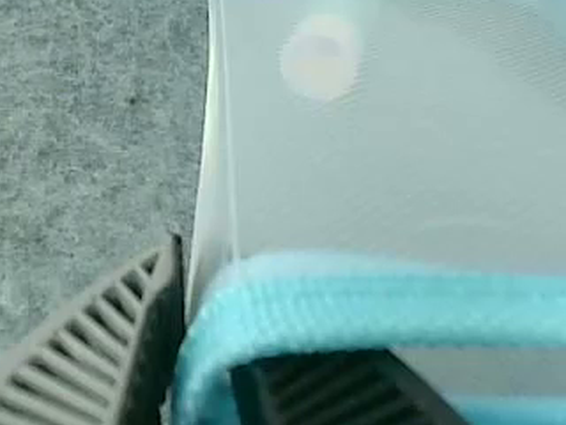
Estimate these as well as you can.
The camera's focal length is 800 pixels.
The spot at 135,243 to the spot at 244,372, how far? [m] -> Roughly 0.124 m.
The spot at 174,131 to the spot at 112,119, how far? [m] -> Roughly 0.019 m.
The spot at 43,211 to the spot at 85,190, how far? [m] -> Roughly 0.013 m.
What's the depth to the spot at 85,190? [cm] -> Roughly 22.4 cm.
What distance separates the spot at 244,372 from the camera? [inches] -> Roughly 4.0 in.
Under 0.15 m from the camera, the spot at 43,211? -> No.
